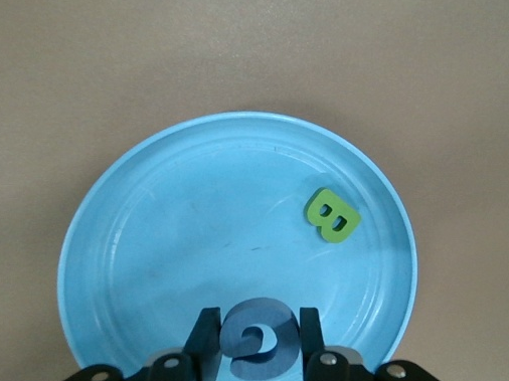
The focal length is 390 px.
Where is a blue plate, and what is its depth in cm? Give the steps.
Location: (194, 224)
Edges: (64, 247), (413, 237)
Size in pixels = sqrt((413 - 64)**2 + (247 - 237)**2) = 349 px
Real size ~ 18.6 cm
Depth = focal length * real size / size in pixels = 390 * 18.6 / 349 = 20.8 cm
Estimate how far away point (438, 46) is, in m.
0.227
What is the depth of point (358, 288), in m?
0.243
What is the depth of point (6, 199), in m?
0.209
